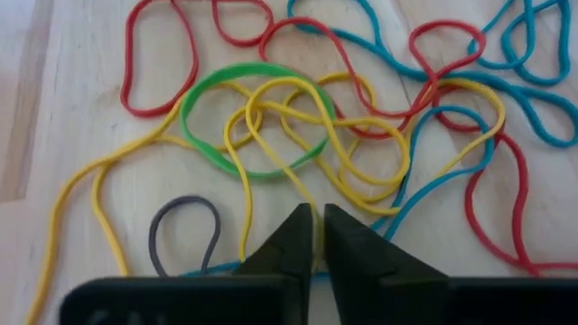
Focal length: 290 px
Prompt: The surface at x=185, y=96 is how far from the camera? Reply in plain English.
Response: About 126 millimeters.

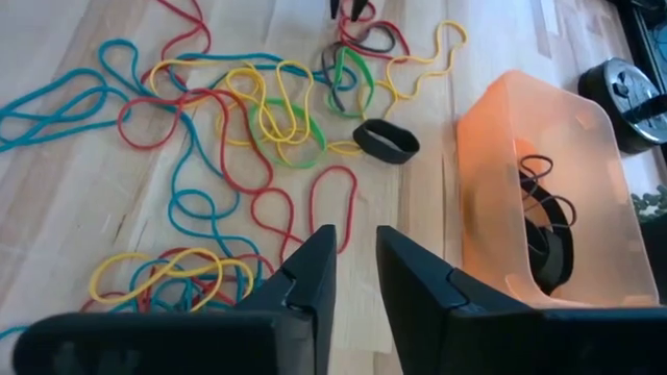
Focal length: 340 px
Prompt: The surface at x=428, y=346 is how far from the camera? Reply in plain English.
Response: About 69 millimeters.

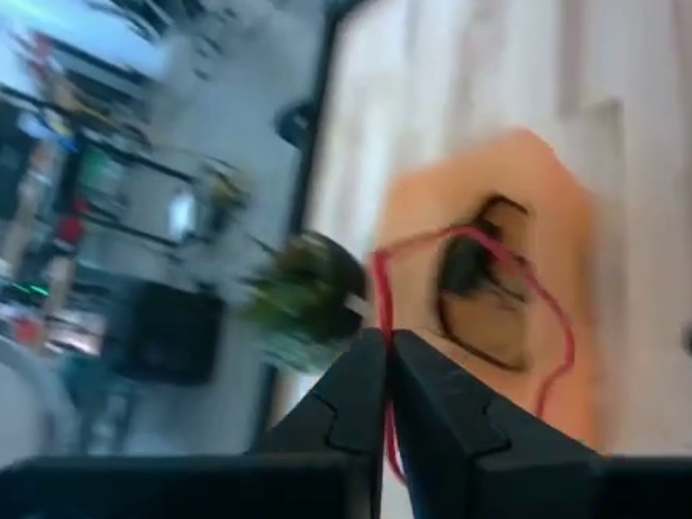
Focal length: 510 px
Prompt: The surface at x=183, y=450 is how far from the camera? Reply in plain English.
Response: About 2729 millimeters.

